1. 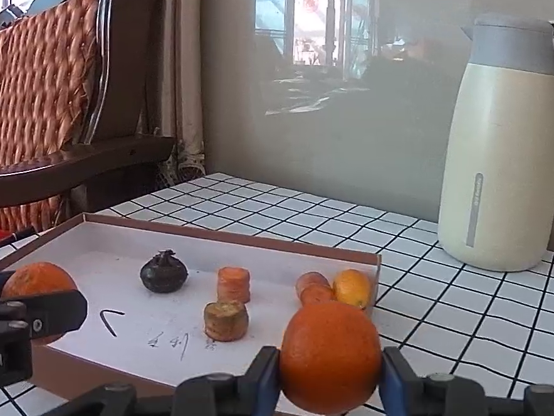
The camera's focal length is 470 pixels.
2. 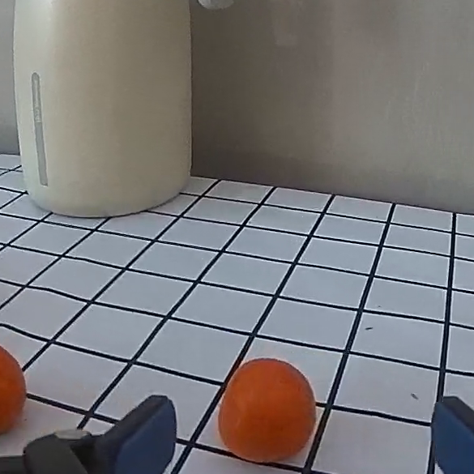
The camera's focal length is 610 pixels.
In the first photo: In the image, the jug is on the right.
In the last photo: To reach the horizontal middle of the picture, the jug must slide right.
